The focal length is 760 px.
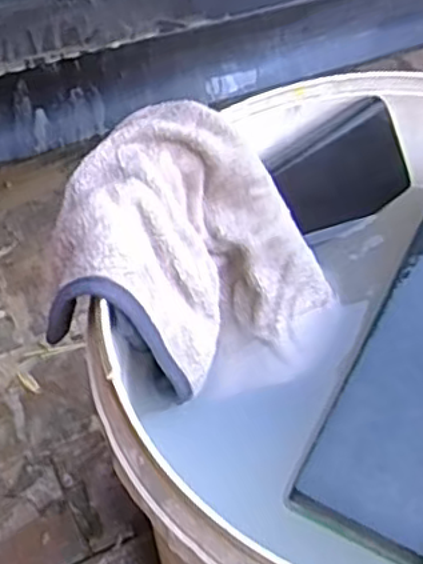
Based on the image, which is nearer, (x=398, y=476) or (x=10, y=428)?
(x=398, y=476)

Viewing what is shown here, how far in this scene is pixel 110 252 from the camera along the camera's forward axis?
359 mm

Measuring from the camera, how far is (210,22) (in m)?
0.637

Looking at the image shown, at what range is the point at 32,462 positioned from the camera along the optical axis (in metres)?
0.685

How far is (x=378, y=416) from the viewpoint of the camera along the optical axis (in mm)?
397

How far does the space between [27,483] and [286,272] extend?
368 mm

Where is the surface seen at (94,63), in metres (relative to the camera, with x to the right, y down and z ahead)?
(-0.098, -0.180, 0.625)

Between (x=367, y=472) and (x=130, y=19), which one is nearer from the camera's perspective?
(x=367, y=472)

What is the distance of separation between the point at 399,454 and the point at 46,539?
0.375 m

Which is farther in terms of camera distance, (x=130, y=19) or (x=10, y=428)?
(x=10, y=428)

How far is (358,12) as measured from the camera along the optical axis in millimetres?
693

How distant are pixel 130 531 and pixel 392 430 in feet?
1.086

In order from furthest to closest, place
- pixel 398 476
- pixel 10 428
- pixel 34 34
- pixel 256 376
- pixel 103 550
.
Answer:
pixel 10 428 → pixel 103 550 → pixel 34 34 → pixel 256 376 → pixel 398 476

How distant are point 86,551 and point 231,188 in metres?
0.375

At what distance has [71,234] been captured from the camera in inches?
14.75

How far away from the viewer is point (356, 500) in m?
0.370

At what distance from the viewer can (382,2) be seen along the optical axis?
27.34 inches

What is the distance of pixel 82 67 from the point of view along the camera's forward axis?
0.624 meters

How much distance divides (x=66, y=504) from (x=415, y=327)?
14.92 inches

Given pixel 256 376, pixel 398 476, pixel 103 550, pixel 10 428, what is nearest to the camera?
pixel 398 476

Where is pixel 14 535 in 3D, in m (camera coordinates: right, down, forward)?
(-0.173, 0.222, 0.642)

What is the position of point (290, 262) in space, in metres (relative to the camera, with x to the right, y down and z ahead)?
(0.044, -0.011, 0.435)

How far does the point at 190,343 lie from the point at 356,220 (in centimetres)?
14.8
